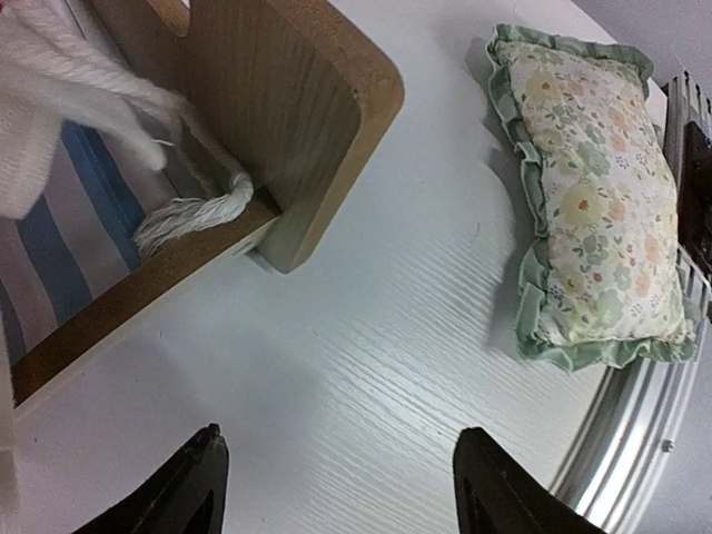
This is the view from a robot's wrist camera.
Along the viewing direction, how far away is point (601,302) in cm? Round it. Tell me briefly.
It's 18cm away.

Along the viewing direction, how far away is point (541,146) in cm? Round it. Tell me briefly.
It's 22cm away.

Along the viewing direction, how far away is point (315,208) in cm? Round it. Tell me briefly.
It's 11cm away.

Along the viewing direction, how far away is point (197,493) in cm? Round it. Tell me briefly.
It's 7cm away.

